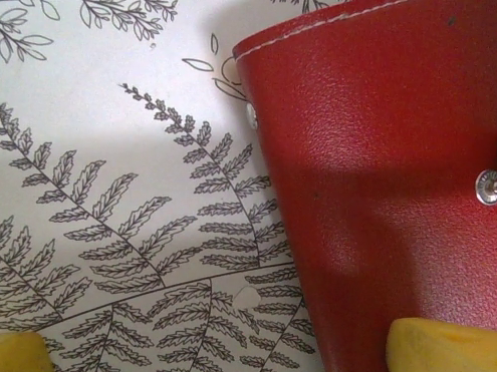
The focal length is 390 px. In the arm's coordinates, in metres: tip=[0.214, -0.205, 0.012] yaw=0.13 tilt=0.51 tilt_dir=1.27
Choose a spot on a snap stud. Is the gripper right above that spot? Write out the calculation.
Snap stud: at (491, 188)
Going straight down, the gripper lands at: (218, 326)
Error right in the image: about 0.063 m
Error up in the image: about 0.034 m
Image right, in the arm's axes = (cos(yaw), sin(yaw)) = (cos(0.13), sin(0.13)) = (0.992, 0.130)
Image up, in the arm's axes = (-sin(yaw), cos(yaw)) = (-0.130, 0.992)
Move = error right * image right + error up * image up = 0.063 * (0.992, 0.130) + 0.034 * (-0.130, 0.992) = (0.058, 0.042) m
Target = tip + move = (0.214, -0.205) + (0.058, 0.042) = (0.272, -0.163) m
Length of the move = sqrt(0.058^2 + 0.042^2) = 0.072 m
Lined up (within 0.02 m)? 0.072 >= 0.02, so no
